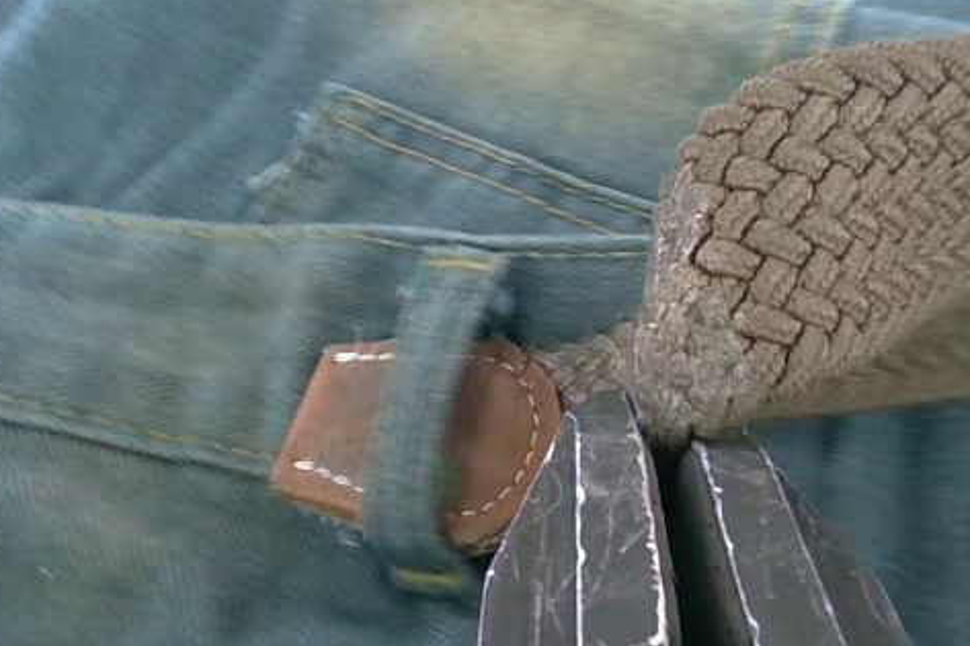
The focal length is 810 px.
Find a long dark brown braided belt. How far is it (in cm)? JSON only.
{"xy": [901, 224], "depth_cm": 9.8}
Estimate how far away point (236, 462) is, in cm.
12.7
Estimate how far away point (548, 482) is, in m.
0.075
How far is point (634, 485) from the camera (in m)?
0.073
